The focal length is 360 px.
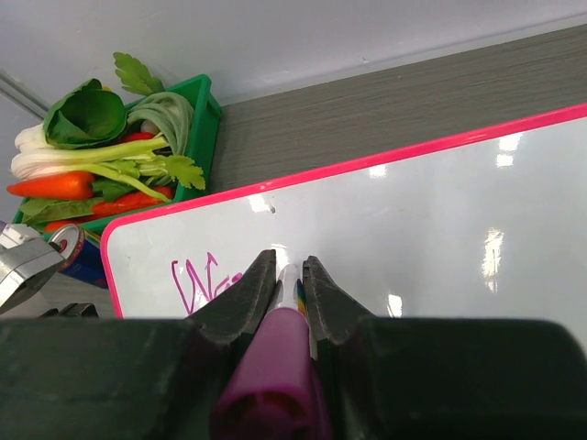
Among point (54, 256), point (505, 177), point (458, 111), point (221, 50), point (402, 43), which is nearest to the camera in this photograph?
point (505, 177)

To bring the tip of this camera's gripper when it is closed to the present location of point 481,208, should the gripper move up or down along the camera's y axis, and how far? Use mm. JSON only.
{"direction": "up", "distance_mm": 23}

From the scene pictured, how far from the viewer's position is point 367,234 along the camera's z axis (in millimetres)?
188

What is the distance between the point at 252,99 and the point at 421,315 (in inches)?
18.53

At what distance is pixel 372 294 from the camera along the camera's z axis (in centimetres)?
19.1

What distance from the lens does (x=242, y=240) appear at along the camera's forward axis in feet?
0.711

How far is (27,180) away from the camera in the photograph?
548 mm

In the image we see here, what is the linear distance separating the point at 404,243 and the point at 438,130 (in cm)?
26.6

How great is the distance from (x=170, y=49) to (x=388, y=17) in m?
0.329

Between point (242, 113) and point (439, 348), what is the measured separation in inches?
22.31

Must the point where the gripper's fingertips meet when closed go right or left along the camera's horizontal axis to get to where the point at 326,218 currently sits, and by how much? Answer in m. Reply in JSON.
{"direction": "right", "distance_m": 0.020}

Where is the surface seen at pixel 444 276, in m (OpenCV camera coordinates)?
(0.073, 0.028, 0.176)

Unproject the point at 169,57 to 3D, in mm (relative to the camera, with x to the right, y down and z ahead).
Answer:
(-201, -260, 571)

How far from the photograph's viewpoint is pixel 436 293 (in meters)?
0.178

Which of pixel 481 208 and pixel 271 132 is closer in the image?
pixel 481 208

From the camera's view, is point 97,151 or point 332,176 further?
point 97,151

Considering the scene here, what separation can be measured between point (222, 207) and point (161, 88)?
1.474 ft

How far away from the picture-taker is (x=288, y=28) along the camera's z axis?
493mm

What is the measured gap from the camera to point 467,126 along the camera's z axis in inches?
15.17

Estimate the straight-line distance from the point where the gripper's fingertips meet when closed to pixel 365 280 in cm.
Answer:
6.0

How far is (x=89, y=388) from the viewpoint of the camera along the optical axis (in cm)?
3.0

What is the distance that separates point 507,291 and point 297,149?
34.8 centimetres

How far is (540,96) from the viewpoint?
0.366 metres

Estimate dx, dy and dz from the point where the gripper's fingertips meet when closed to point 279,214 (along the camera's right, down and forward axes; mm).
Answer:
(-6, -21, 56)

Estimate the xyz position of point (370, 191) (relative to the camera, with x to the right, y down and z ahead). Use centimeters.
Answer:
(3.8, -1.5, 18.4)

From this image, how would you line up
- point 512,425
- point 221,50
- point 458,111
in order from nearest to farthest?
1. point 512,425
2. point 458,111
3. point 221,50

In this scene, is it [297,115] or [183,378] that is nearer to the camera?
[183,378]
